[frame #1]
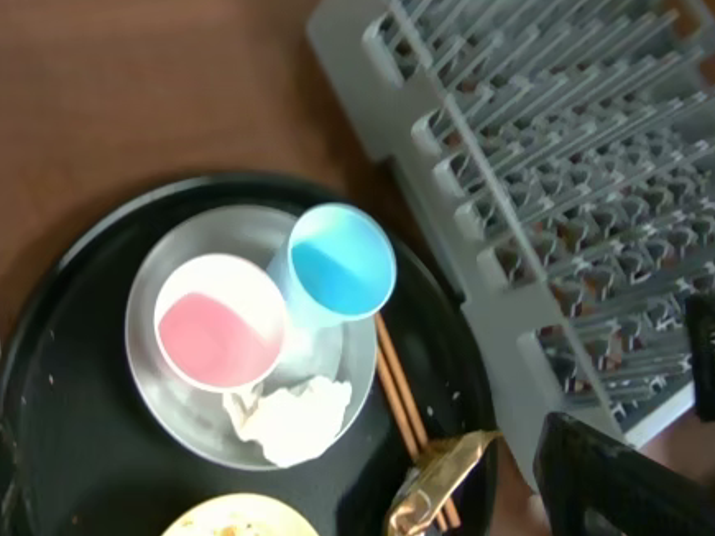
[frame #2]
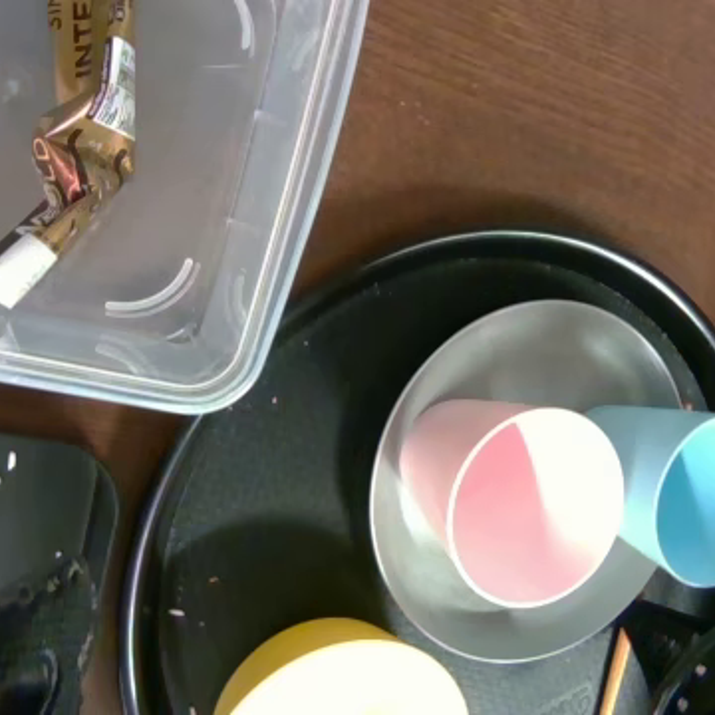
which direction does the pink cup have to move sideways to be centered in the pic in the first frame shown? right
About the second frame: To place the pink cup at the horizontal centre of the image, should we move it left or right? left
